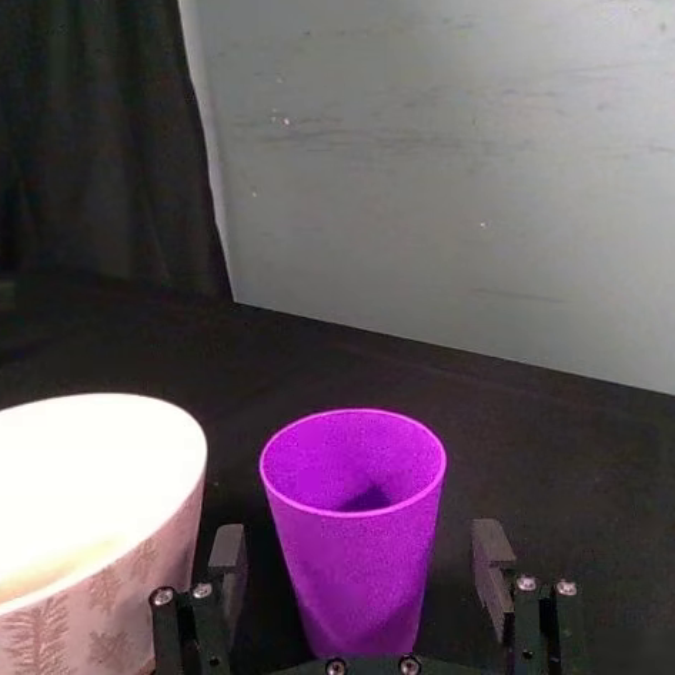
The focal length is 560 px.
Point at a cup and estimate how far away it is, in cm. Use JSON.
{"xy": [354, 475], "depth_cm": 23.1}
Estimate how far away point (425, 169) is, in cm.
73.7
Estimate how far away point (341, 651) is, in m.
0.203
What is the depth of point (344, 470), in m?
0.230
